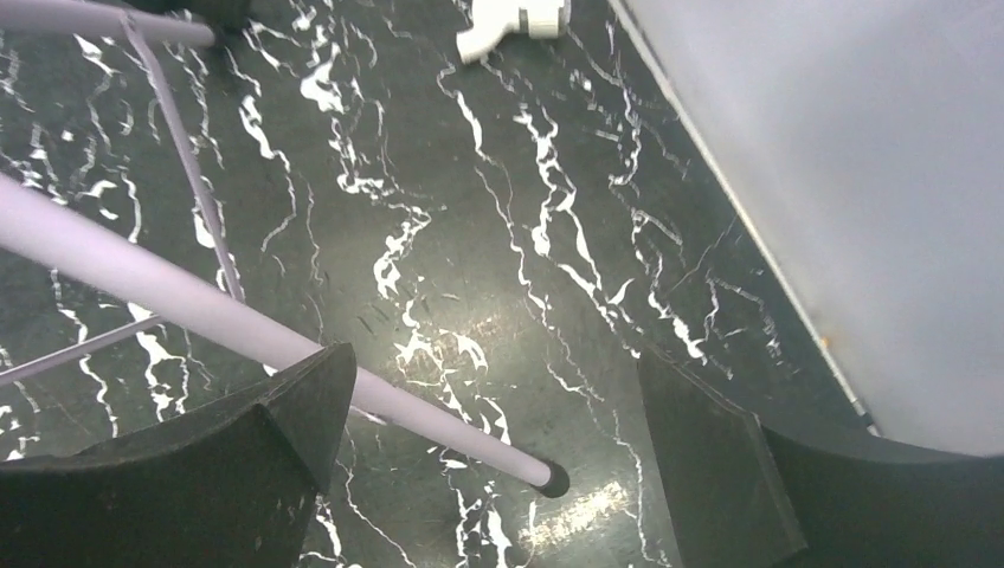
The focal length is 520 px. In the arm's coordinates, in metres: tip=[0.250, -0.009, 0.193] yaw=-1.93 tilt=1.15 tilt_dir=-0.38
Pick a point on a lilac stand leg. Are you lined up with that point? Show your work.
Lilac stand leg: pixel (46, 233)
Where the gripper would land if lowered vertically: (479, 395)
Gap right in the picture: about -0.095 m
Gap up in the picture: about 0.021 m
Picture right, in the arm's axes = (cos(yaw), sin(yaw)) = (cos(-1.93), sin(-1.93)) = (-0.352, -0.936)
Picture up, in the arm's axes = (-sin(yaw), cos(yaw)) = (0.936, -0.352)
Move = gap right * picture right + gap up * picture up = -0.095 * (-0.352, -0.936) + 0.021 * (0.936, -0.352) = (0.053, 0.082) m
Goal = tip + move = (0.250, -0.009) + (0.053, 0.082) = (0.303, 0.073) m
Distance to move = sqrt(0.053^2 + 0.082^2) = 0.098 m
Lined up (within 0.02 m)? 0.098 >= 0.02, so no
